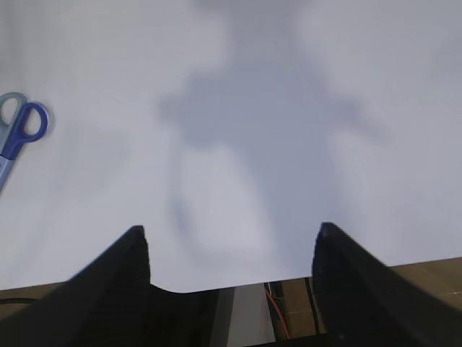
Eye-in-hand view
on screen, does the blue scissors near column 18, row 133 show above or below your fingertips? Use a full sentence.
In the image, the blue scissors near column 18, row 133 is above the fingertips.
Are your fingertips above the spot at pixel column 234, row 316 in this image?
Yes.
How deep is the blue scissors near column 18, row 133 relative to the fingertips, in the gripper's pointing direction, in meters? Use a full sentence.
The gripper's remaining advance to be level with the blue scissors near column 18, row 133 is 0.200 m.
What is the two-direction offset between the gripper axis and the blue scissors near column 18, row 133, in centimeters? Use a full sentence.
The in-plane displacement from the gripper axis to the blue scissors near column 18, row 133 amounts to 18.1 cm to the left and 3.5 cm down.
